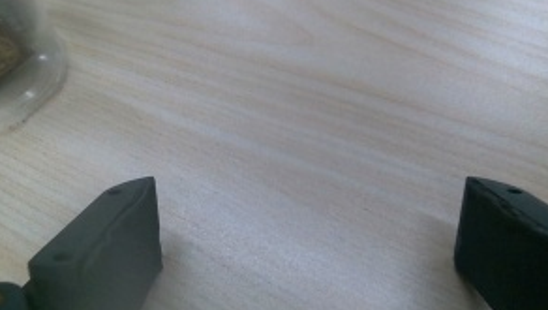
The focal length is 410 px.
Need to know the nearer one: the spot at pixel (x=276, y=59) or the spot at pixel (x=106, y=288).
spot at pixel (x=106, y=288)
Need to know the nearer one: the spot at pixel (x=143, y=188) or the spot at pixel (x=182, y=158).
spot at pixel (x=143, y=188)
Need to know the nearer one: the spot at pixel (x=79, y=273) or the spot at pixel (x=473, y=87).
spot at pixel (x=79, y=273)
